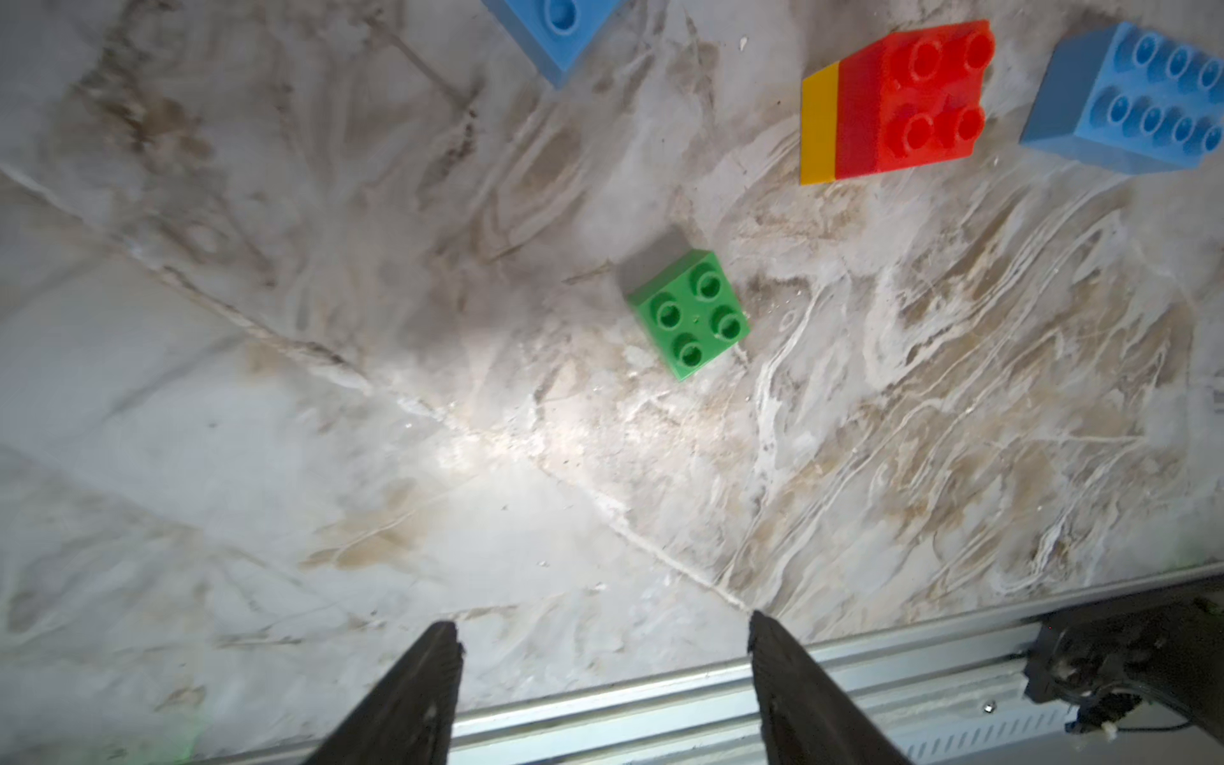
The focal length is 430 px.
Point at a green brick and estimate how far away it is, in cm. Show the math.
Position in the image: (686, 304)
Endpoints: (653, 338), (731, 286)
Apparent size = √((731 − 653)² + (338 − 286)²) = 94 px
Physical size ≈ 3.2 cm
Distance = focal length × physical size / apparent size = 430 × 3.2 / 94 = 14.6 cm
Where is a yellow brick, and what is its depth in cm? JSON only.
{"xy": [818, 113], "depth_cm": 14.5}
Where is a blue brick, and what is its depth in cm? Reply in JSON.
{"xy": [554, 27], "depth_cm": 11.3}
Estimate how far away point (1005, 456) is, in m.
0.23
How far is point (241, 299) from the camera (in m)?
0.14
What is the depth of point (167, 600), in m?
0.17
